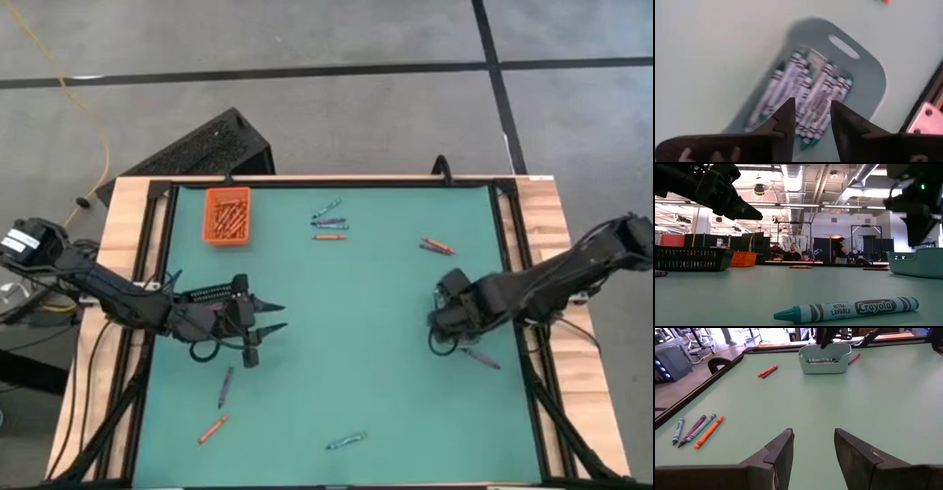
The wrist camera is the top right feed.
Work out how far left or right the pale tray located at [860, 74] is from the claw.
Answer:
right by 5.8 centimeters
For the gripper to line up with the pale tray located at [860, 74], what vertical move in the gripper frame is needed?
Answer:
up by 0.5 centimeters
